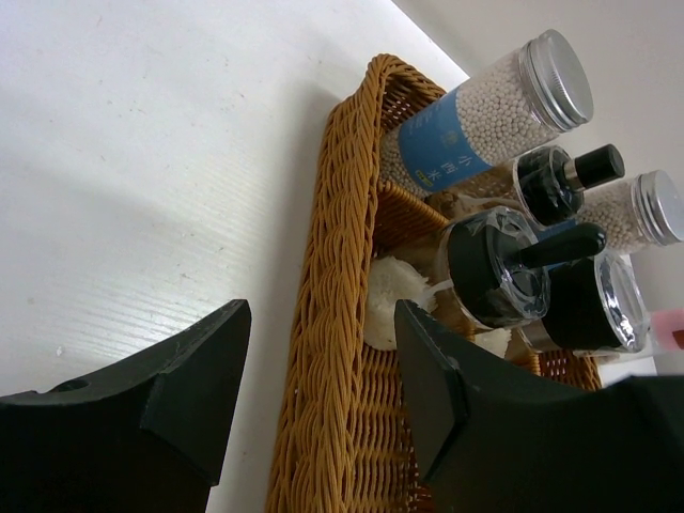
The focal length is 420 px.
The gap between the jaw tips and the wicker tray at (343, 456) is about 3.0 in.
Along the tool axis, the bottle at (530, 96) sits beyond the tool tip by 5.3 in.
Lining my fingers up with the bottle at (530, 96) takes a sideways move of 4.5 in right.
